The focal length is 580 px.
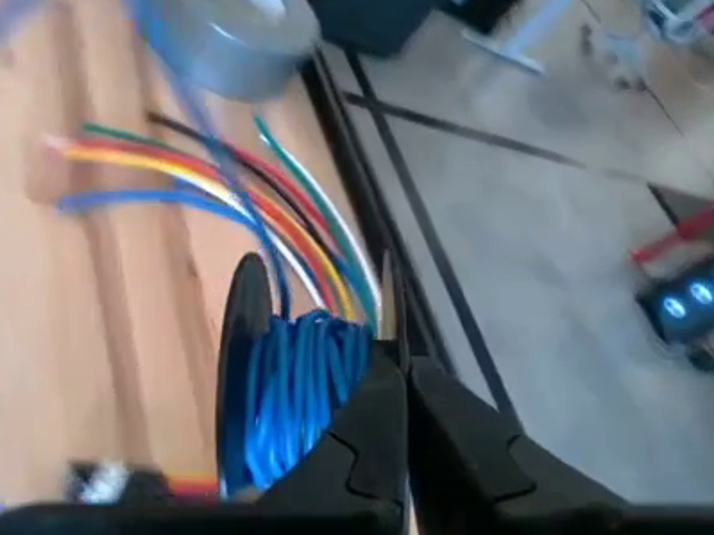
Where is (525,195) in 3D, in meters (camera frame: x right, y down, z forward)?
(0.728, -0.308, 2.510)

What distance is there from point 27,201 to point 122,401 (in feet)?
0.40

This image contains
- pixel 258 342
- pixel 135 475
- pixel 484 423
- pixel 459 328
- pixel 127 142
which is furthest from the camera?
pixel 459 328

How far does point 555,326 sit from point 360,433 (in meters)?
2.14

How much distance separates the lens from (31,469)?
23.7 cm

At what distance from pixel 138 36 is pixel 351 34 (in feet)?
6.60

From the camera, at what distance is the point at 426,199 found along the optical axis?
2.04m

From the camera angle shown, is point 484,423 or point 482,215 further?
point 482,215

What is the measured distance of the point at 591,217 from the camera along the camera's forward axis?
9.106 feet

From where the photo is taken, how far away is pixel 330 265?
393 millimetres

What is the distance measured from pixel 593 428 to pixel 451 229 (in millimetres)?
806

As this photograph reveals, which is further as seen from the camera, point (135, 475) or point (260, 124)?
point (260, 124)

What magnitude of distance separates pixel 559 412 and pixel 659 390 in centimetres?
70.3

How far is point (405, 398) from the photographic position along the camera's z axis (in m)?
0.08

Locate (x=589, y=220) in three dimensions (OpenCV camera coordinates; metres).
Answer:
(1.099, -0.218, 2.738)

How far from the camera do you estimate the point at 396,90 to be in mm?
2374

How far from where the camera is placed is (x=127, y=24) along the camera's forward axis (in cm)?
42.5

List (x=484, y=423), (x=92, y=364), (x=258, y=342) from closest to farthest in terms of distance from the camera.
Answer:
(x=484, y=423) < (x=258, y=342) < (x=92, y=364)

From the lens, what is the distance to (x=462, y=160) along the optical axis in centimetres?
236.7

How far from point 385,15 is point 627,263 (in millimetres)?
1575

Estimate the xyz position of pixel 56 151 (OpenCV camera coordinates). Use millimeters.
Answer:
(-174, -67, 331)

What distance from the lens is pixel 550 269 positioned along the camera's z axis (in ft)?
7.48
